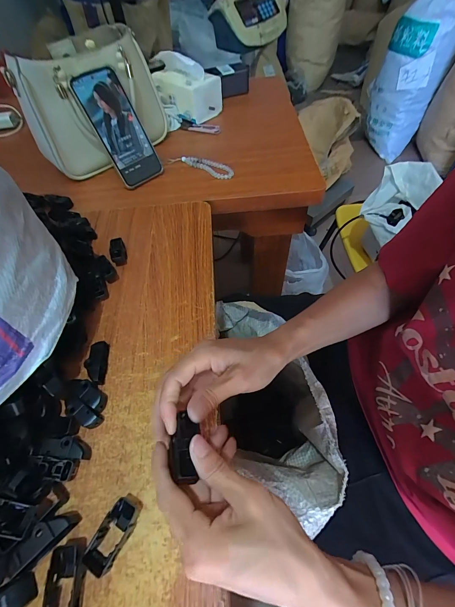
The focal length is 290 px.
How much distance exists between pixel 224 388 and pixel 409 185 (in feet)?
2.259

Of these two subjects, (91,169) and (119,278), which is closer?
(119,278)

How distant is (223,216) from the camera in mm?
521

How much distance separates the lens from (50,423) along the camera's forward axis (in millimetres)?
296

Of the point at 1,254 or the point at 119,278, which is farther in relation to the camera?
the point at 119,278

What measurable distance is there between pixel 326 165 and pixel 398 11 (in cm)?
112.4

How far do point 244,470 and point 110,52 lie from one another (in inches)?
25.05

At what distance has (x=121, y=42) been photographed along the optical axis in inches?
17.54

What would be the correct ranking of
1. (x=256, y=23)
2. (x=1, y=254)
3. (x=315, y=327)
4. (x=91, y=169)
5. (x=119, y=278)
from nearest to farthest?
(x=1, y=254)
(x=315, y=327)
(x=119, y=278)
(x=91, y=169)
(x=256, y=23)

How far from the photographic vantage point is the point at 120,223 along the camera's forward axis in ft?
1.518

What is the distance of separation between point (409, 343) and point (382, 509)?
201 millimetres

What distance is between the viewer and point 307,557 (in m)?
0.170

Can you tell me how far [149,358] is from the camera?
0.334 meters

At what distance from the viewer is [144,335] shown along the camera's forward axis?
0.350 m

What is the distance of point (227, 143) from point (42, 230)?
423 millimetres

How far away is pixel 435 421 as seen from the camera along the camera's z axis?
0.272 meters

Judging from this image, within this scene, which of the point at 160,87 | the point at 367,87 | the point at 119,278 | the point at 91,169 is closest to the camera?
the point at 119,278

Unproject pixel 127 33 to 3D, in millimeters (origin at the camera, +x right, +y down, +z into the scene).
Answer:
(-161, -432, 458)

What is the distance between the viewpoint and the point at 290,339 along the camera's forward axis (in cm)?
27.6

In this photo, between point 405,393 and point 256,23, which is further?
point 256,23

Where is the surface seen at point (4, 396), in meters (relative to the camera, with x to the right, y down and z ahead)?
(-0.195, 0.081, 0.250)

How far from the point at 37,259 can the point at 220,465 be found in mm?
237

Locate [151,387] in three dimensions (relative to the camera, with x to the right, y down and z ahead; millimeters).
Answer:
(-84, 92, 314)
